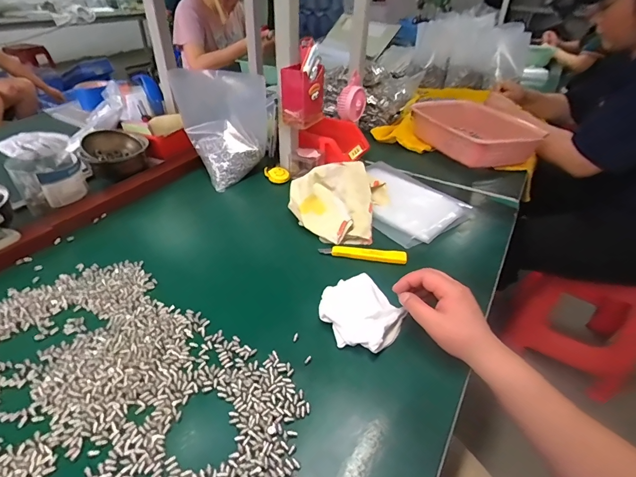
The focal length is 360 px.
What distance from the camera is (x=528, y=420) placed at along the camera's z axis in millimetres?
378

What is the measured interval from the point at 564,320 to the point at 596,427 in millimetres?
1411

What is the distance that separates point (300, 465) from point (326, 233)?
0.342m

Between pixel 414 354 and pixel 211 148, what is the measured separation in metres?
0.540

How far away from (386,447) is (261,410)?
0.127 meters

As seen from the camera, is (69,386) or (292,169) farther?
(292,169)

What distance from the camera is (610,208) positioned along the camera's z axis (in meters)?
0.972

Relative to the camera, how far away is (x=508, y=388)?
1.263 feet

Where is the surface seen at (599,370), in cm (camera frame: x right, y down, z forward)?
(87.3, 41.1, 111.8)

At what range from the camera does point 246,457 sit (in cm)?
32.9

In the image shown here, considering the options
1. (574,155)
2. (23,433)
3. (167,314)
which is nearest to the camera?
(23,433)

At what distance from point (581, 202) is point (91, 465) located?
1.173 m

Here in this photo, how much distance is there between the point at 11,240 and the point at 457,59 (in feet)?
5.015

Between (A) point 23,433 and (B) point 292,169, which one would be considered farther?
(B) point 292,169

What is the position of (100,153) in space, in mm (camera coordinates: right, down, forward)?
(-435, -170, 722)

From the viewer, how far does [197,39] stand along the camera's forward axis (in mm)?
1360

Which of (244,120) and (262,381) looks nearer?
(262,381)

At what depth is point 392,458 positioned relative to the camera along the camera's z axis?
0.339m

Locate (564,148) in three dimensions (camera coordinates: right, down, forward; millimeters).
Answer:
(578, -212, 847)

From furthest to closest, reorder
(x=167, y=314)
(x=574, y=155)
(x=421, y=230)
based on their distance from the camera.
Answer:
1. (x=574, y=155)
2. (x=421, y=230)
3. (x=167, y=314)

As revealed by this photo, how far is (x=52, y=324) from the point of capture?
1.460 ft

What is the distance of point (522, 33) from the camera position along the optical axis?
1.269m

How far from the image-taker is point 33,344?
0.421 m
